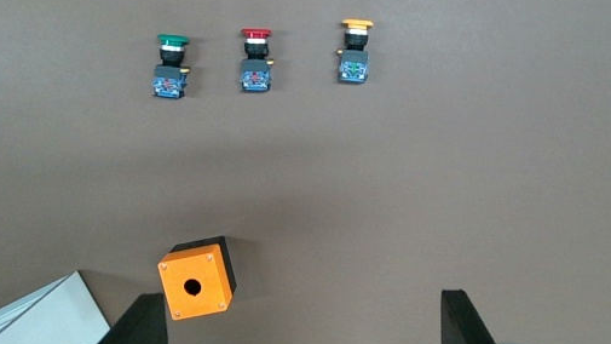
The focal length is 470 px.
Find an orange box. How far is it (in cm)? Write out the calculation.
Position in the image: (195, 271)
Opposite edges: (163, 286), (233, 271)
Span in pixels = sqrt((233 - 163)**2 + (286 - 271)**2) = 72 px
Physical span ~ 8.8 cm
Depth = focal length * physical span / span in pixels = 470 * 8.8 / 72 = 57.4 cm
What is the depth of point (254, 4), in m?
0.600
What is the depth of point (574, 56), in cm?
61.0
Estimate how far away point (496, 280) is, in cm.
64.9
